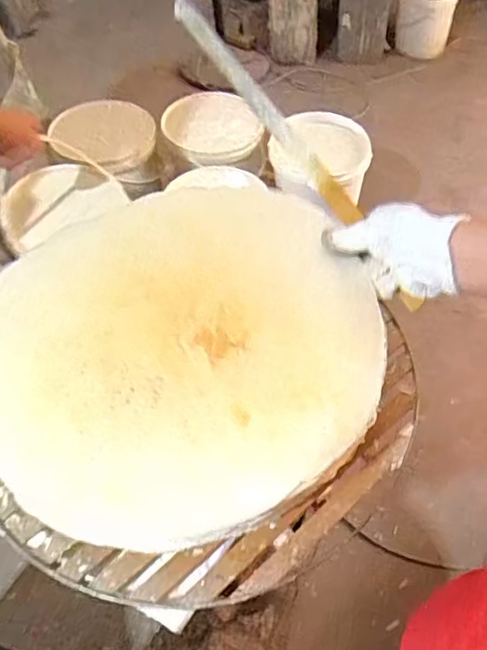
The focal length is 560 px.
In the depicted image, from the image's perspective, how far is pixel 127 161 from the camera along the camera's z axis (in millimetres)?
1624

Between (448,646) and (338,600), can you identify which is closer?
(448,646)

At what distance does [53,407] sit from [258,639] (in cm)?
93.9

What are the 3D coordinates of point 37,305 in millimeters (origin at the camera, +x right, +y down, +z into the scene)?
(-192, -16, 580)

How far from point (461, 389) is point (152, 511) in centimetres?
127.6

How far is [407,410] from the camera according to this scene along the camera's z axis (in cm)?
60.0

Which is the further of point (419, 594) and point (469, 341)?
point (469, 341)

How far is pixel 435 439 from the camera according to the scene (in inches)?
56.83

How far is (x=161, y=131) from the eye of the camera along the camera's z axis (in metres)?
1.692

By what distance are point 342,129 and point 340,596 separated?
1.230m

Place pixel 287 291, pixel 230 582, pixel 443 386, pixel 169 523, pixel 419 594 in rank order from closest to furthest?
pixel 169 523 < pixel 230 582 < pixel 287 291 < pixel 419 594 < pixel 443 386

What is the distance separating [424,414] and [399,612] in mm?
515

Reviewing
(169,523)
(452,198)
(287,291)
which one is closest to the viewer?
(169,523)

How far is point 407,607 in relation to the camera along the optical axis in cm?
122.4

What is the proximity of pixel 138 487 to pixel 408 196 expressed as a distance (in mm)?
1932

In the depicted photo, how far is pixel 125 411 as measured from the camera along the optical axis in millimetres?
512

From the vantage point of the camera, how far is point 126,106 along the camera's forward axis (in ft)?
5.502

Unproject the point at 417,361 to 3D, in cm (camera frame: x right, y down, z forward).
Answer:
(50.4, 10.6, 156.7)

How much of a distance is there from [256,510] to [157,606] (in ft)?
0.478

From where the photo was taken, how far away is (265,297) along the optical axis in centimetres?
56.4

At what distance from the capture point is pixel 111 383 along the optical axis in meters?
0.527

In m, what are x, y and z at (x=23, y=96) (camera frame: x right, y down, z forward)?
(-0.555, -0.586, 1.622)

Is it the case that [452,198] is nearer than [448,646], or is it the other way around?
[448,646]
